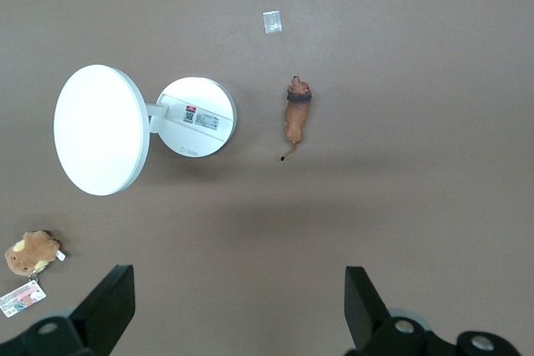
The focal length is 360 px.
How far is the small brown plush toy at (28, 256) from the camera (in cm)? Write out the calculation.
Physical span ~ 8.2 cm
Edge pixels: (13, 271), (51, 235)
Span in pixels = sqrt((51 - 13)**2 + (271 - 235)**2) = 52 px
Depth = focal length * physical span / span in pixels = 360 * 8.2 / 52 = 56.8 cm
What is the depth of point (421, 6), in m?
0.508
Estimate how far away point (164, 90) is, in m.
0.522
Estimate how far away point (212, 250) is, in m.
0.587
